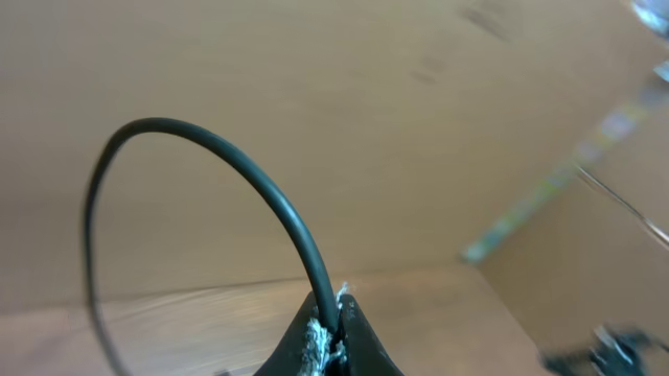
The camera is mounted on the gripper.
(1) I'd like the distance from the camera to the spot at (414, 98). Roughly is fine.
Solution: 52 cm
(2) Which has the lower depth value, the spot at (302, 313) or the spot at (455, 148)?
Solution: the spot at (302, 313)
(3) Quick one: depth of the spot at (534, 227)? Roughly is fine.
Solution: 102 cm
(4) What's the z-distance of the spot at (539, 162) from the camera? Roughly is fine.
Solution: 85 cm
